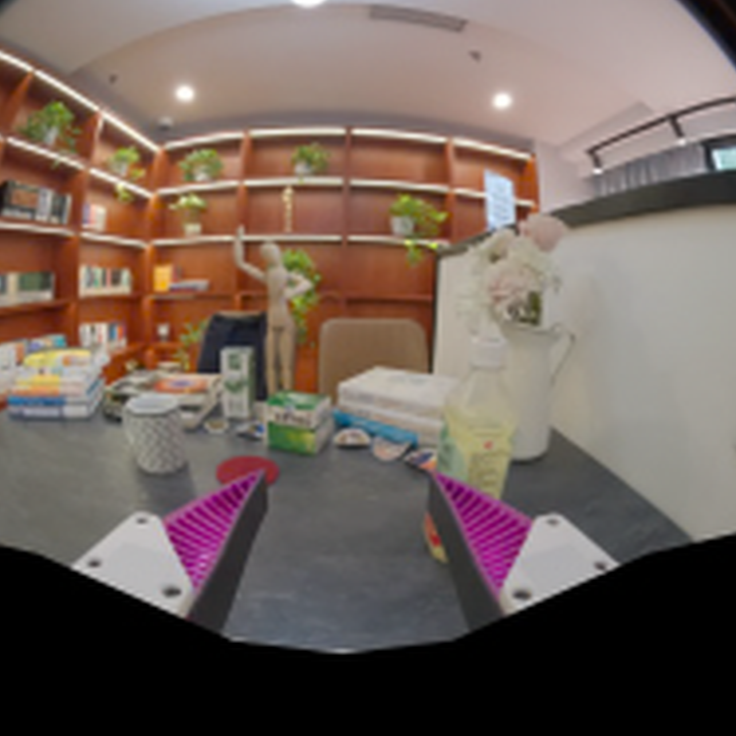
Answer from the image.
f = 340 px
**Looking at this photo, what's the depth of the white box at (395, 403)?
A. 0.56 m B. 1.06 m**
A.

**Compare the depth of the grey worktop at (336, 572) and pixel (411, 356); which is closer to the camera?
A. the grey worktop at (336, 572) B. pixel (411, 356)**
A.

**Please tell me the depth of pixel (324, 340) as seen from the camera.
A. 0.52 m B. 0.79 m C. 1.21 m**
C.

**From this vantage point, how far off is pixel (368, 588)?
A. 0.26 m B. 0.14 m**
A.

